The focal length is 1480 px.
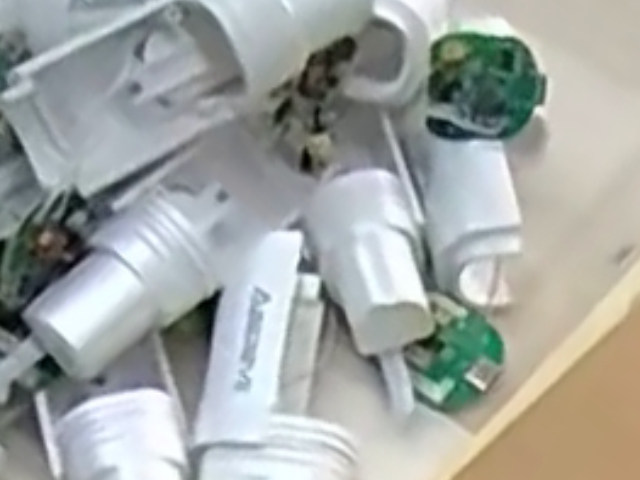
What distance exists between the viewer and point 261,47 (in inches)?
14.56

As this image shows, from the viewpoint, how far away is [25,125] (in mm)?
370

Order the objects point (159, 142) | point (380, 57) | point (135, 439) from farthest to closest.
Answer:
point (380, 57)
point (159, 142)
point (135, 439)

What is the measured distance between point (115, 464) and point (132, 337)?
0.118 ft

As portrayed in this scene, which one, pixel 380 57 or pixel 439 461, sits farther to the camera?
pixel 380 57

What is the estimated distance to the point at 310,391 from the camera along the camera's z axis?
15.49 inches

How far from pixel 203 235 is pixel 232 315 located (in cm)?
3.3

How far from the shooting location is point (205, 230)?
1.307 feet

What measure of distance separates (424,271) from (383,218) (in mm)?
21

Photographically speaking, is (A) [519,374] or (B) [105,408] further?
(A) [519,374]

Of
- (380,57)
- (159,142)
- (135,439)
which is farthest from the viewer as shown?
(380,57)

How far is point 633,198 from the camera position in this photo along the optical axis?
1.444 feet

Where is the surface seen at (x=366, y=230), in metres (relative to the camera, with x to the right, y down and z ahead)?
(0.012, -0.003, 0.392)

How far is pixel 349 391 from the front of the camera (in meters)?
0.396

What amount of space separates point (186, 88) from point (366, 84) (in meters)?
0.067

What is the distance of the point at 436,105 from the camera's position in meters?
0.411

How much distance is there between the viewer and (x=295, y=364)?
0.389 metres

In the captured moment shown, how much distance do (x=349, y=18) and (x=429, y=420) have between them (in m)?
0.106

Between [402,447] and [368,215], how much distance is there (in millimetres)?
62

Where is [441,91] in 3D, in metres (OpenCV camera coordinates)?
(0.034, -0.041, 0.410)

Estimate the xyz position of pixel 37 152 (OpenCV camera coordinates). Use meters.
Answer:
(-0.068, -0.021, 0.373)

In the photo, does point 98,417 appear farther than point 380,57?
No

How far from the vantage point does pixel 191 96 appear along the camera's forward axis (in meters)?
0.388
